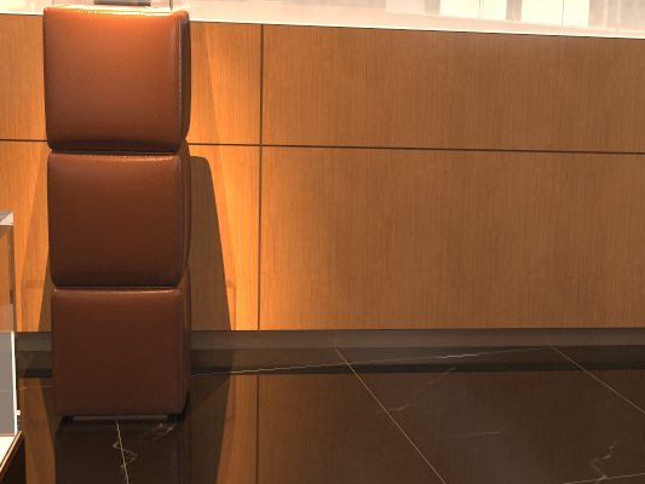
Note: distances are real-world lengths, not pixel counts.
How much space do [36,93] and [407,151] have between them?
156 cm

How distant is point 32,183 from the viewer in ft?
15.2

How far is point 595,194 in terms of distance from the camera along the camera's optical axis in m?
4.80

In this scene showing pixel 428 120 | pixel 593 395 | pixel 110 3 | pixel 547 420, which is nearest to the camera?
pixel 110 3

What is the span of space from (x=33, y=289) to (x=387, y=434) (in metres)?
1.73

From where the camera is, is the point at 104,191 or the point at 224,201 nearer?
the point at 104,191

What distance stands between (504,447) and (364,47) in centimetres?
180

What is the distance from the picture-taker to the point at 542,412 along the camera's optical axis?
165 inches

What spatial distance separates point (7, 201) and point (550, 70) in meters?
2.38

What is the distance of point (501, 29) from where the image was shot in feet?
15.1

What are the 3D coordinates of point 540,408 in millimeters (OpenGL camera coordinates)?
(867, -665, -4232)

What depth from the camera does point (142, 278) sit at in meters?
3.93

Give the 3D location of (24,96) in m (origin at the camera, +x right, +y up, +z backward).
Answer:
(-1.22, 0.60, -4.56)

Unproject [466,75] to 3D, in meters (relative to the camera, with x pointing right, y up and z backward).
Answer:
(0.63, 0.73, -4.64)

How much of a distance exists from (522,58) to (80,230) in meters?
2.03

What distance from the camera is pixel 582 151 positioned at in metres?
4.75

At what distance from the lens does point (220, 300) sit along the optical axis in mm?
4805

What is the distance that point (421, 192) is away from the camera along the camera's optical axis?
475cm

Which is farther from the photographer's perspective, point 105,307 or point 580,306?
point 580,306

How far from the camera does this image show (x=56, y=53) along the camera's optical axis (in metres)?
3.73

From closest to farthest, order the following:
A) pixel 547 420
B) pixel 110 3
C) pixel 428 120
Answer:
1. pixel 110 3
2. pixel 547 420
3. pixel 428 120

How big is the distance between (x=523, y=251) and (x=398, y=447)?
135 centimetres

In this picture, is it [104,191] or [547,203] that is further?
[547,203]
